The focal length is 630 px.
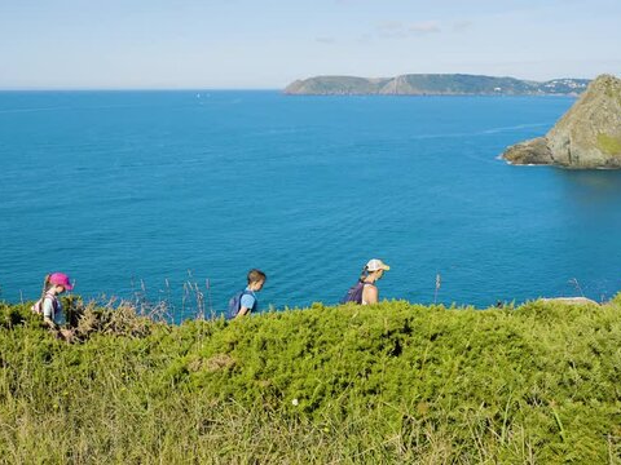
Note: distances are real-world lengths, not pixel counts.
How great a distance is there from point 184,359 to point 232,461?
7.26 ft

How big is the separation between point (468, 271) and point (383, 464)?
4886 cm

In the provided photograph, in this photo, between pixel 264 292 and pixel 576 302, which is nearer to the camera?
pixel 576 302

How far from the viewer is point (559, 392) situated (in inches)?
252

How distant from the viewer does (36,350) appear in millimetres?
8060

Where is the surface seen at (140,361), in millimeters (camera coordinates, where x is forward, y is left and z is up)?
(8000, 2177, -1648)

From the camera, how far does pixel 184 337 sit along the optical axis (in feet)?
28.3

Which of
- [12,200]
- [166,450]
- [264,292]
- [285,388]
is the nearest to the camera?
[166,450]

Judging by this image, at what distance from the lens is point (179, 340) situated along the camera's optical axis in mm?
8526

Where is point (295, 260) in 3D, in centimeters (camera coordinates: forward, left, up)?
(5409, 129, -241)

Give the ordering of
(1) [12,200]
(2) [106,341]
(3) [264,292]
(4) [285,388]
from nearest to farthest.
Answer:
1. (4) [285,388]
2. (2) [106,341]
3. (3) [264,292]
4. (1) [12,200]

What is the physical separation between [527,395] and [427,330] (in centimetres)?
153

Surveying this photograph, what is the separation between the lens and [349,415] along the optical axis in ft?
22.2

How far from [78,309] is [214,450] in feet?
18.3

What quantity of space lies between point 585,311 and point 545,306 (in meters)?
0.73

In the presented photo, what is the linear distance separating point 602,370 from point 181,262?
49.2 m

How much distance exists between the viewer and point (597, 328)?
8.01 m

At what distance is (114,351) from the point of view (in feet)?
27.0

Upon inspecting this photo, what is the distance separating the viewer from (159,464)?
18.0 ft

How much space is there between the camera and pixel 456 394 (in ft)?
22.6

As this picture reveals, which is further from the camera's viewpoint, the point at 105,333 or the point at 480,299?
the point at 480,299

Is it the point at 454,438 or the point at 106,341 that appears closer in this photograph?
the point at 454,438

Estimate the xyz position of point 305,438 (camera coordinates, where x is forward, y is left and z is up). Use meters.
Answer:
(6.32, 0.05, -2.08)
